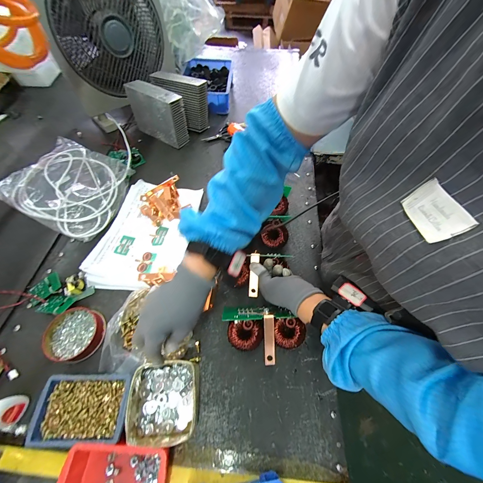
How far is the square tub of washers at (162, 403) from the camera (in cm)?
39.2
